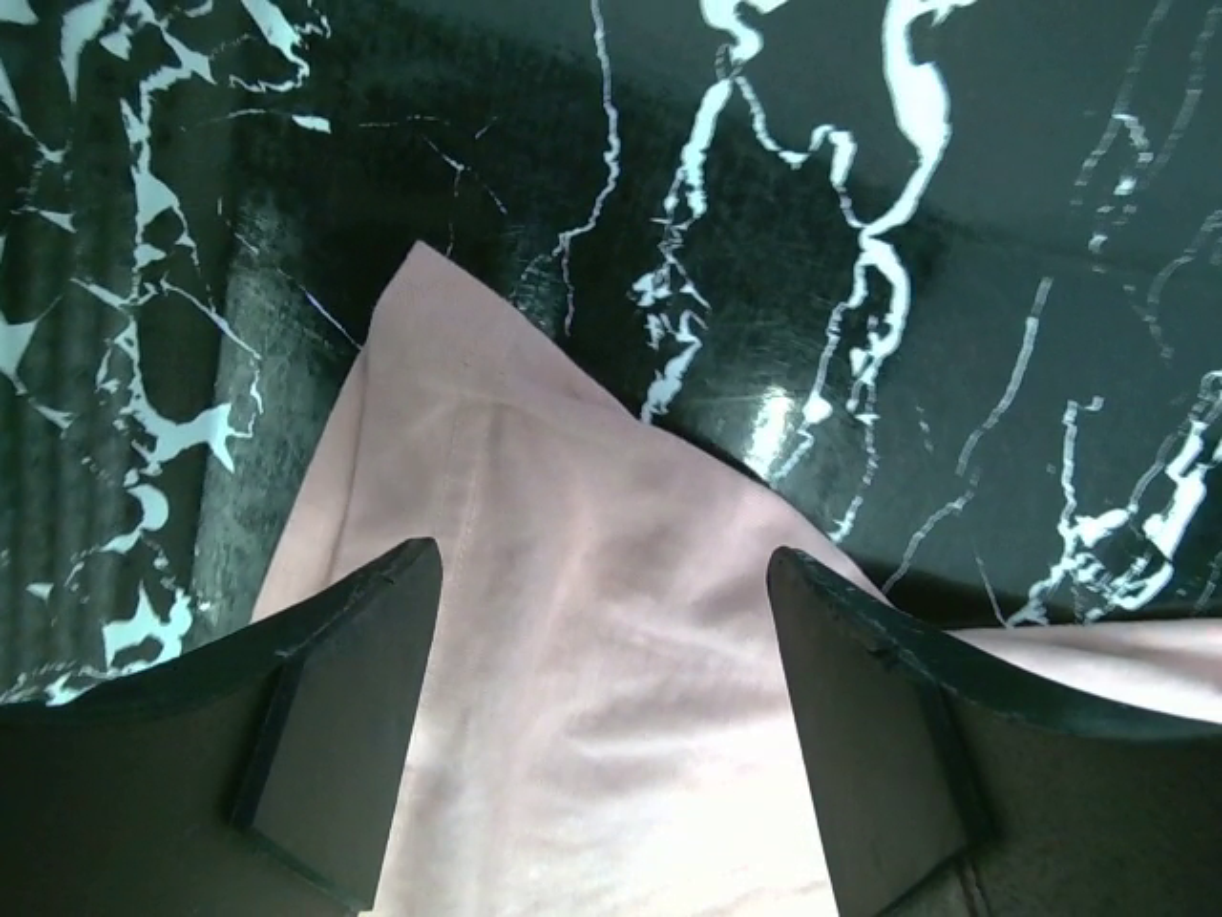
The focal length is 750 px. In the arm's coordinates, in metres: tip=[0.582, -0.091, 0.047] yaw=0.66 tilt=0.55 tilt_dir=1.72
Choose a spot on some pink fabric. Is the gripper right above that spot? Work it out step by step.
Pink fabric: pixel (604, 759)
Spot straight below the gripper: (577, 515)
Offset right in the image ≈ 0.009 m
Offset up in the image ≈ -0.079 m
Image right, in the arm's axes = (cos(yaw), sin(yaw)) = (cos(0.66), sin(0.66)) = (0.790, 0.613)
Image up, in the arm's axes = (-sin(yaw), cos(yaw)) = (-0.613, 0.790)
Move = offset right × image right + offset up × image up = 0.009 × (0.790, 0.613) + (-0.079) × (-0.613, 0.790) = (0.056, -0.057) m
Target = tip + move = (0.582, -0.091) + (0.056, -0.057) = (0.638, -0.148) m
Length of the move = √(0.056² + (-0.057)²) = 0.080 m
Lined up (within 0.02 m)? 0.080 ≥ 0.02, so no
